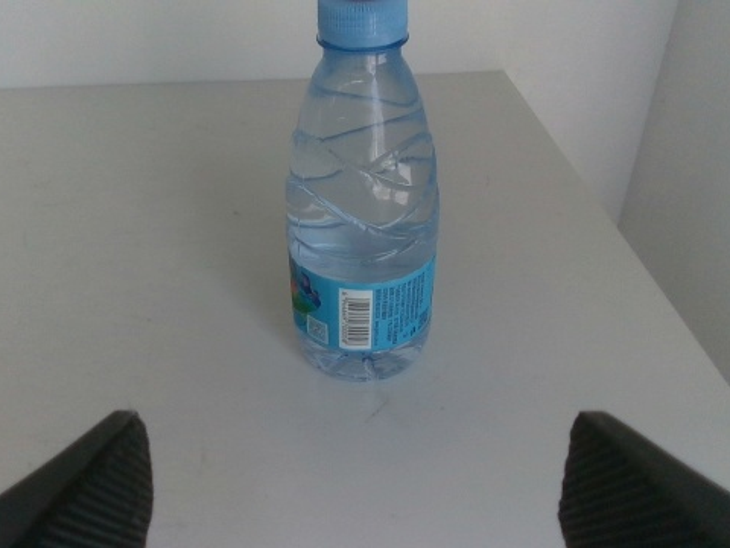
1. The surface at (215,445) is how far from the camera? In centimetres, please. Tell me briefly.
The camera is separated from the surface at (215,445) by 28.9 centimetres.
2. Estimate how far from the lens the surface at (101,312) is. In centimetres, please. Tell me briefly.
Seen from the camera, the surface at (101,312) lies at a depth of 35.4 centimetres.
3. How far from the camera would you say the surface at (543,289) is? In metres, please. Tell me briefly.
Looking through the camera, the surface at (543,289) is about 0.386 metres away.
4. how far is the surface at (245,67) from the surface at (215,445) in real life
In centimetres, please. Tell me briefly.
A string stretched from the surface at (215,445) to the surface at (245,67) would measure 41.1 centimetres.
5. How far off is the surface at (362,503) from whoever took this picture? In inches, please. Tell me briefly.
The range from the camera to the surface at (362,503) is 10.7 inches.
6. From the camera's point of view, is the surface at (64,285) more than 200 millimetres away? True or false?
true
